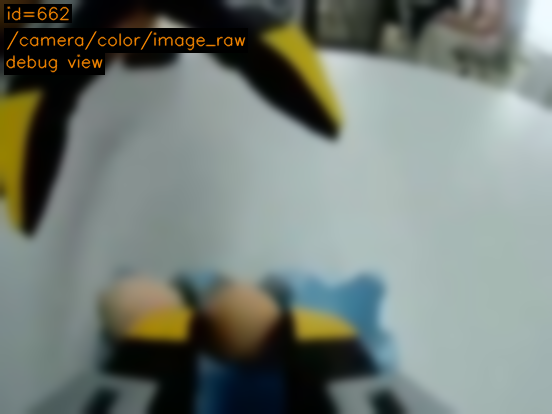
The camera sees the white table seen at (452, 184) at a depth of 22.8 centimetres.
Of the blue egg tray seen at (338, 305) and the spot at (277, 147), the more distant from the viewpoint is the spot at (277, 147).
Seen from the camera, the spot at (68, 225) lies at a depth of 18.0 centimetres.
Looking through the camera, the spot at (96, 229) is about 18.1 centimetres away.
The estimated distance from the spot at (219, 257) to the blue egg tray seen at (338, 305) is 8.1 centimetres.
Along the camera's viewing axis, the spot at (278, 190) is 21.4 centimetres out.
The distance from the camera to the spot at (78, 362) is 12.1 centimetres.
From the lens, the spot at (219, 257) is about 17.7 centimetres away.
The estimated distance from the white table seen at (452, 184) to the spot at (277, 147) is 17.1 centimetres.
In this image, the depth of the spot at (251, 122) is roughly 26.6 centimetres.
